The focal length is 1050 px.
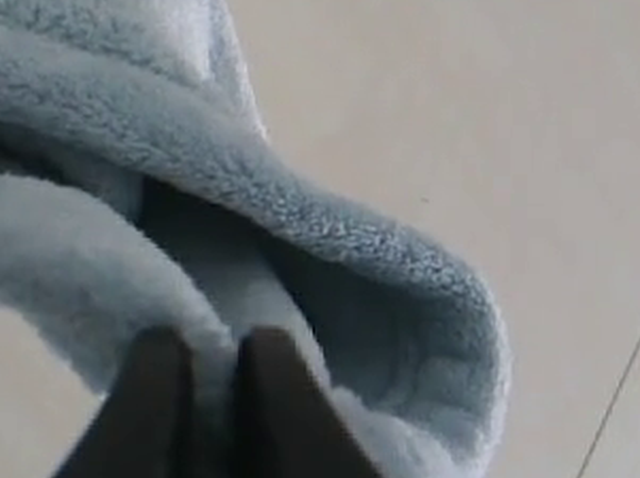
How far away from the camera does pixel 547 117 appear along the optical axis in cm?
55.1

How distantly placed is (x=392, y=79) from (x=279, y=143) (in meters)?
0.073

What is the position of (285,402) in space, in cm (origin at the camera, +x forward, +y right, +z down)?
(9.9, -0.3, 1.5)

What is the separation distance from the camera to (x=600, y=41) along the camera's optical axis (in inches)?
22.89

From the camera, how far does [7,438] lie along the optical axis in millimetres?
353

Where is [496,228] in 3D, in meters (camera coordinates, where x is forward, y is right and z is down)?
(0.527, 0.086, -0.006)

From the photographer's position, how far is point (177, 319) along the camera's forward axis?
0.378 ft

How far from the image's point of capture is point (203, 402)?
0.360 ft

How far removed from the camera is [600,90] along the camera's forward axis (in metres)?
0.583

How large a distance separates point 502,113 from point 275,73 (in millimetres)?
149

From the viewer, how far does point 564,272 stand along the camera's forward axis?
1.862 ft

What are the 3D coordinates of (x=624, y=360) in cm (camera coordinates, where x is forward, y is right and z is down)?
(60.9, 16.5, 6.5)

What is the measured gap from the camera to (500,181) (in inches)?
20.79

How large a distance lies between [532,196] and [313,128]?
15.4cm

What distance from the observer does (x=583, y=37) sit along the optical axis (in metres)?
0.570

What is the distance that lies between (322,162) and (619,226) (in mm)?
226

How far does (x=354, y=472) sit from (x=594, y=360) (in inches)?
20.53
